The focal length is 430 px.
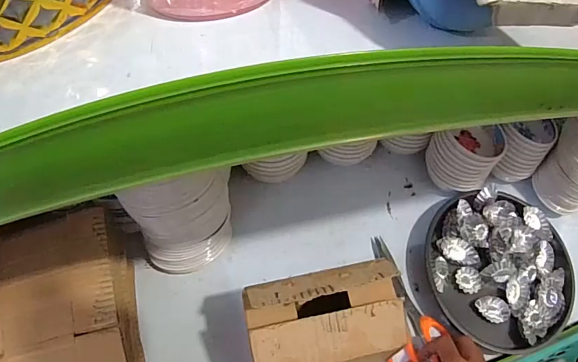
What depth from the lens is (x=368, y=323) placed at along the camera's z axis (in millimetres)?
322

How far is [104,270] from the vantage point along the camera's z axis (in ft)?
1.146

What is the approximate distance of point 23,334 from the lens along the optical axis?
0.997ft

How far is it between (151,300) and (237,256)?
0.381 ft

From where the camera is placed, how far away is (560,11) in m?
0.132

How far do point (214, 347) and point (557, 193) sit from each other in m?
0.498

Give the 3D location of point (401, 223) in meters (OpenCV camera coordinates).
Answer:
(0.144, 0.052, 0.530)

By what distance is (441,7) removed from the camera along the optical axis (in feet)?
0.504

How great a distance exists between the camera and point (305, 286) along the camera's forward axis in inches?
13.14

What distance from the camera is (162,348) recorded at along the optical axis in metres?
0.429

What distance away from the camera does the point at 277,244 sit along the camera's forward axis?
510 millimetres

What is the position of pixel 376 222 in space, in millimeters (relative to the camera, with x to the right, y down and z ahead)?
(111, 51, 529)

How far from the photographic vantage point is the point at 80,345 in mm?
306

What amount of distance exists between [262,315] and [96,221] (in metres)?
0.183

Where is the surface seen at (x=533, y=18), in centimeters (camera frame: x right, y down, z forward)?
(9.2, -6.6, 13.6)

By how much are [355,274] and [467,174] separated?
0.841 ft
